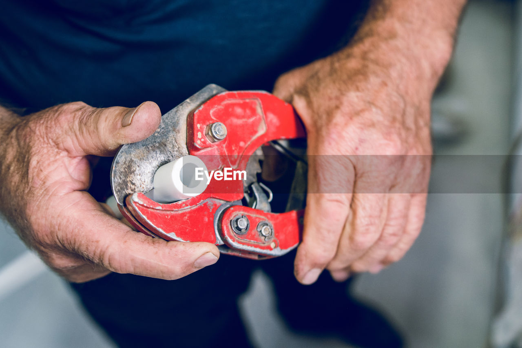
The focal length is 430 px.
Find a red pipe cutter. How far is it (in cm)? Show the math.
Position in the image: (218, 149)
Opposite edges: (112, 185), (305, 165)
Size in pixels = √((305 - 112)² + (185 - 165)²) = 194 px
Real size ≈ 10.6 cm
Depth = focal length · real size / size in pixels = 430 · 10.6 / 194 = 23.5 cm
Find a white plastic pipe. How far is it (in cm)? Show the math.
Position in the image: (178, 180)
Opposite edges: (149, 196), (204, 165)
Size in pixels = √((204 - 149)² + (196 - 165)²) = 63 px
Real size ≈ 3.2 cm
Depth = focal length · real size / size in pixels = 430 · 3.2 / 63 = 21.8 cm
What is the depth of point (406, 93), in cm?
32.4
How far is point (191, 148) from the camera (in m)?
0.222
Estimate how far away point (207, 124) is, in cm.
23.0
